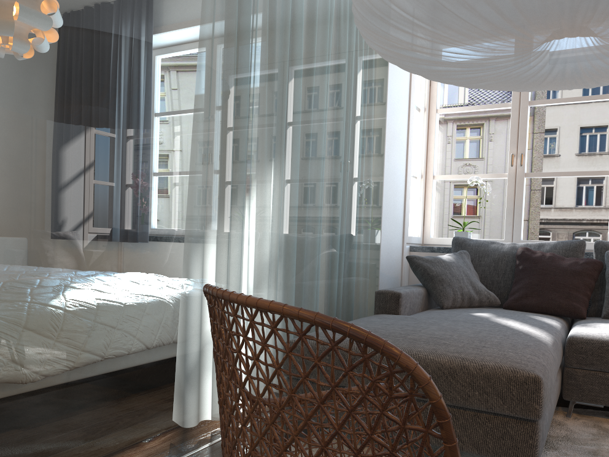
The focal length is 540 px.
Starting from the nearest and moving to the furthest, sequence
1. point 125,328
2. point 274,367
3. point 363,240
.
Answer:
1. point 274,367
2. point 125,328
3. point 363,240

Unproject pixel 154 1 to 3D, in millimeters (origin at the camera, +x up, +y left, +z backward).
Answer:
(720, 478, -1783)

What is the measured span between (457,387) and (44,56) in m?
1.59

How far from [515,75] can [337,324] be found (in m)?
1.79

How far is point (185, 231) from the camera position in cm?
192

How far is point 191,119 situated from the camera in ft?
6.37

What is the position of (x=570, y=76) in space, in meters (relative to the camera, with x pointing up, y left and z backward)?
(0.56, -0.99, -2.06)

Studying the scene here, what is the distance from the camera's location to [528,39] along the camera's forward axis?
1724mm

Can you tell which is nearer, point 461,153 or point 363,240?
point 363,240

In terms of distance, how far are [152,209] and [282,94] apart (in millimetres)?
974

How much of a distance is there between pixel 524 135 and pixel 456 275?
4.76 ft

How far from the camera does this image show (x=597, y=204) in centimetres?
5333

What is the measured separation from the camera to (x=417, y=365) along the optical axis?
545mm

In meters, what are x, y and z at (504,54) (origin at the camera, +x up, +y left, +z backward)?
(0.58, -0.67, -1.87)

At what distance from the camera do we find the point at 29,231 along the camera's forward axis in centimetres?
139

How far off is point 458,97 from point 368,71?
61.7 m

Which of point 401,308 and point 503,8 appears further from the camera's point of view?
point 401,308

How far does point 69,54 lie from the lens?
1503mm

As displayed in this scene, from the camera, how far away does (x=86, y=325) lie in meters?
1.55

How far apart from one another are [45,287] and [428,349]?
1290 mm

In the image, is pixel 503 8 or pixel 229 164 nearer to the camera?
pixel 503 8

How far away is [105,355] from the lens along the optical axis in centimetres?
161

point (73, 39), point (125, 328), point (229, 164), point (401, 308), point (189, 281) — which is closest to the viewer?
point (73, 39)
